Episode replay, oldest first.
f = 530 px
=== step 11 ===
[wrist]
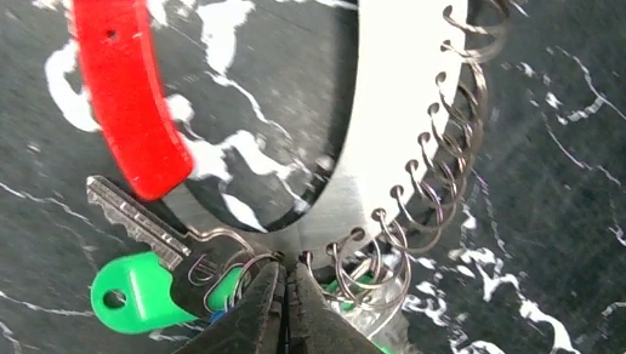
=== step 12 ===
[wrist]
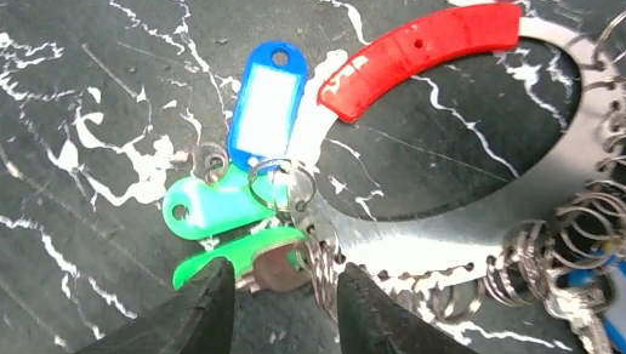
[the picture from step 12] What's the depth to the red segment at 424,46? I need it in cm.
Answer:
19.1
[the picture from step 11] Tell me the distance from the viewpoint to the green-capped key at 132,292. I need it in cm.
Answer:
13.7
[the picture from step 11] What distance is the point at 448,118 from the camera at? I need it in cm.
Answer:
15.2
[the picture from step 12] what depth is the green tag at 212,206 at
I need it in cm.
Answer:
18.3
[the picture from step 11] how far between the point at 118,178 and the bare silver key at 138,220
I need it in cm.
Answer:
1.2
